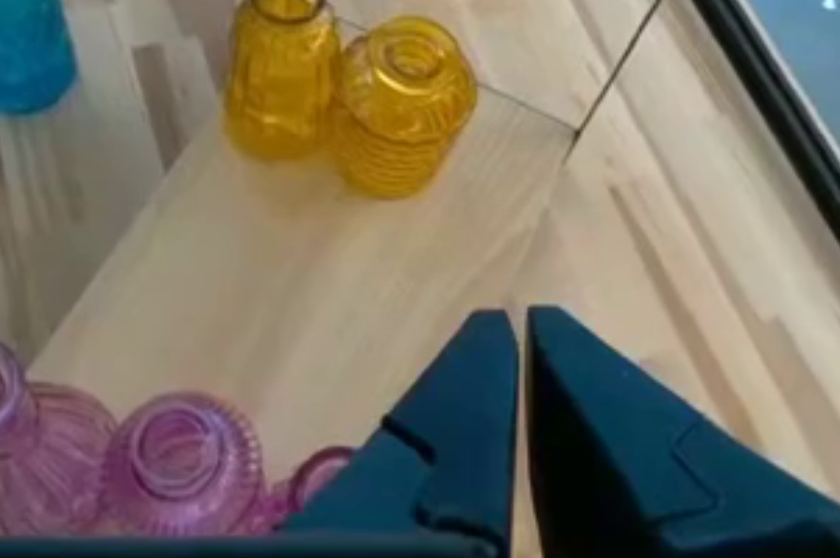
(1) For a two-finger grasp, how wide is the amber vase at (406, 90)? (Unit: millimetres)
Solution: Around 64 mm
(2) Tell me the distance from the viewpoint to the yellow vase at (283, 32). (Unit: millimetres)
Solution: Around 434 mm
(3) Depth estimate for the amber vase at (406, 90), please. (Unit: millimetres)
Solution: Around 438 mm
